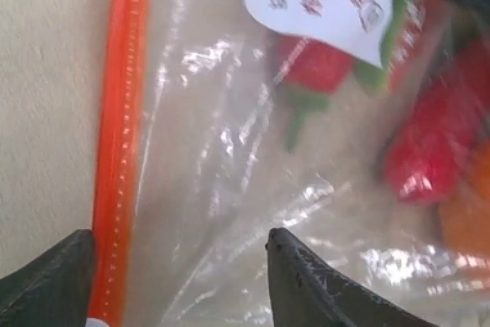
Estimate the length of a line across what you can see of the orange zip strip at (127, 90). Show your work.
Real size ≈ 1.2 cm
Edges: (103, 87), (141, 92)
Apparent size = √((141 − 103)² + (92 − 87)²) = 38 px
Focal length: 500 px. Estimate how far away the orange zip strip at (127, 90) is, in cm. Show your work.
Depth = focal length × real size / apparent size = 500 × 1.2 / 38 = 15.8 cm
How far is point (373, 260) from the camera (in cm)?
20.9
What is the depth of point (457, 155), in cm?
20.1
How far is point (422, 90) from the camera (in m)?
0.210
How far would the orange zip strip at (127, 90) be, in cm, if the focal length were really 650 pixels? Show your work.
Depth = focal length × real size / apparent size = 650 × 1.2 / 38 = 20.5 cm
